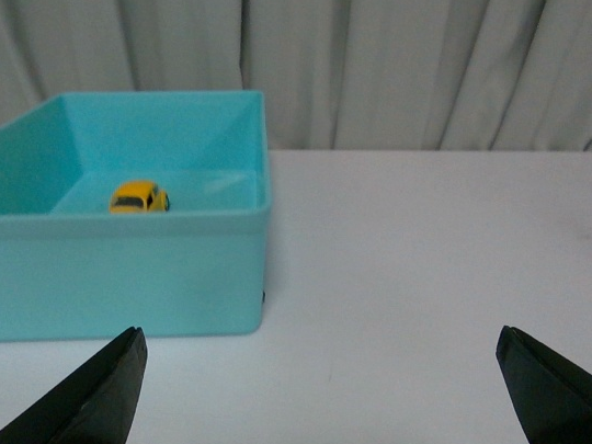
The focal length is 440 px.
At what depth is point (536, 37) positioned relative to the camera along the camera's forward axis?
0.580 meters

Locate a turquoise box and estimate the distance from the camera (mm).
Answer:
(101, 276), 280 mm

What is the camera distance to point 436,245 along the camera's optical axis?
0.472 metres

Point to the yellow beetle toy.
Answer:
(139, 196)

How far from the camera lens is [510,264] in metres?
0.446

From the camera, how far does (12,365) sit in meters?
0.296

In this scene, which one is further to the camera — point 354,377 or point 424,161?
point 424,161

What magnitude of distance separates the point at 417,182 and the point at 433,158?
9.5cm

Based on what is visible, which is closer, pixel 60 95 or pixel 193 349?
pixel 193 349

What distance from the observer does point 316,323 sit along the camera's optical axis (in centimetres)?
34.6

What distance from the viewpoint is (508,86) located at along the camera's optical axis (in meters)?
0.621

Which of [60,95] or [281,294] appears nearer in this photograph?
[281,294]

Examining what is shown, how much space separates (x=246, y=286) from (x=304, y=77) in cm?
38.6

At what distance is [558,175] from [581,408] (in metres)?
0.664

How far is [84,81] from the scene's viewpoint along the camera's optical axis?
1.840 feet

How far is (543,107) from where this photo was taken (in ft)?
2.066

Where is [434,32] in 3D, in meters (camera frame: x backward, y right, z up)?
(-0.569, 0.175, 0.240)

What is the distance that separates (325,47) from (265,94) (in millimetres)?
100

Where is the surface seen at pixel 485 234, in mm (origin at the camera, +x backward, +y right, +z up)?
(-498, 211, -14)
